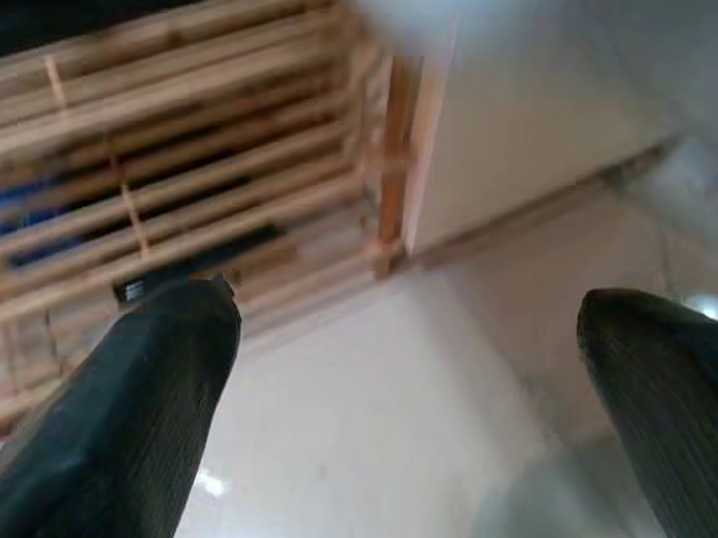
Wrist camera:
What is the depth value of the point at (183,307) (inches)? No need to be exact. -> 3 inches
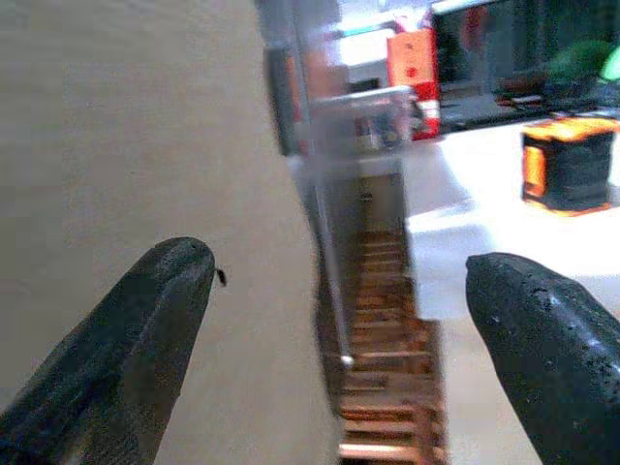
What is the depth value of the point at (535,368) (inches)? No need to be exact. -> 3 inches
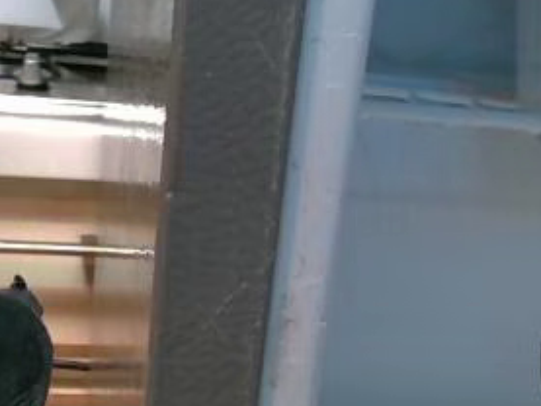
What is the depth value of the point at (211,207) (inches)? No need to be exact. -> 6 inches
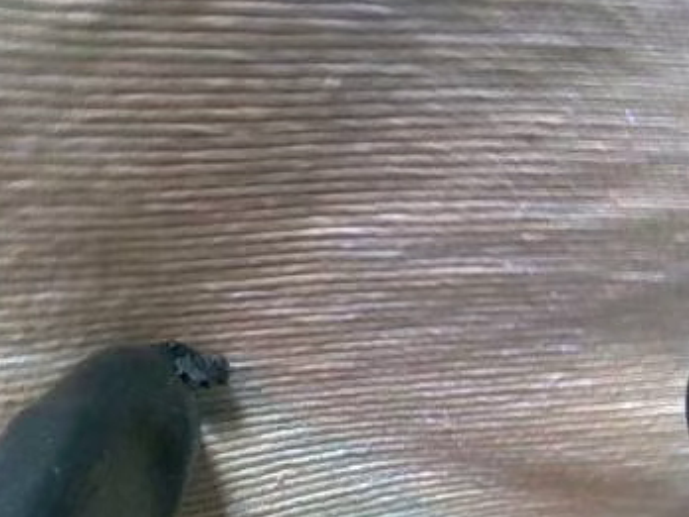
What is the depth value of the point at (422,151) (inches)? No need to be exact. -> 4 inches
